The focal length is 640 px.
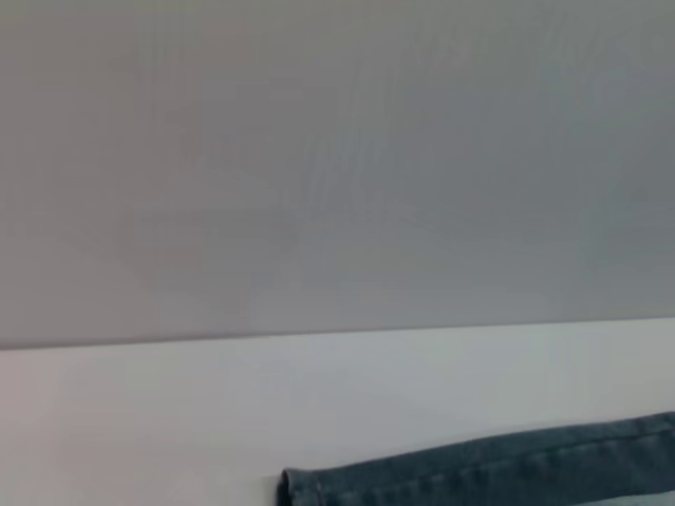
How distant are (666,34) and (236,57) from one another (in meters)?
0.218

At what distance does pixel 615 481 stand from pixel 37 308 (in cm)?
37.2

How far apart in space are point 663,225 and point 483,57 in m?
0.196

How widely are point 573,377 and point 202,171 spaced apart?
0.972 feet

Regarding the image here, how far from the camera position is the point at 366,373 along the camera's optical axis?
44.2cm

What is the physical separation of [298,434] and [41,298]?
17.9 cm

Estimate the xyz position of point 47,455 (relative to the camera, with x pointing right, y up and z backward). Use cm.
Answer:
(-16.5, -11.5, -36.7)

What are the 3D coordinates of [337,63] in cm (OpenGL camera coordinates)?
(0.0, 9.3, -31.8)

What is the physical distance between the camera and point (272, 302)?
0.432 metres

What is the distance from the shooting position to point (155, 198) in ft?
1.172

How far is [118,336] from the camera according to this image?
0.431 m

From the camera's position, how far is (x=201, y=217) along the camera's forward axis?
0.371 metres

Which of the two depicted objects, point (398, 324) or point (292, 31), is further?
point (398, 324)

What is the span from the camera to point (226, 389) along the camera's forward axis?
0.419 metres

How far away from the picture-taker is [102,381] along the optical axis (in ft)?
1.356

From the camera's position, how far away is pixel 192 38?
0.299 meters

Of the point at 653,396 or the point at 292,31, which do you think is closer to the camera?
the point at 292,31

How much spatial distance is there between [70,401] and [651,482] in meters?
0.363

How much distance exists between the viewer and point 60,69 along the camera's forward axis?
300 millimetres

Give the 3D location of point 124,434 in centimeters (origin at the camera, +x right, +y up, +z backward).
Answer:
(-12.7, -10.8, -38.4)
